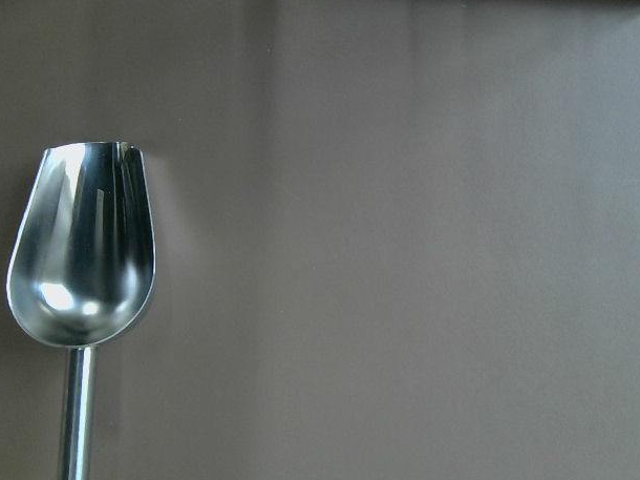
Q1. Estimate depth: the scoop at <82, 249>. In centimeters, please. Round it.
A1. around 33 cm

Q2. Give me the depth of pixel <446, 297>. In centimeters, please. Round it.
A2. around 35 cm

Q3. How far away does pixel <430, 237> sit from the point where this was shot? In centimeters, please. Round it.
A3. around 35 cm

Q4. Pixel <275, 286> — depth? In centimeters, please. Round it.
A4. around 35 cm

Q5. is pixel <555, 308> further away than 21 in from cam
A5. no

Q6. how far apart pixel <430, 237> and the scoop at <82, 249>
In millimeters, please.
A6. around 244 mm

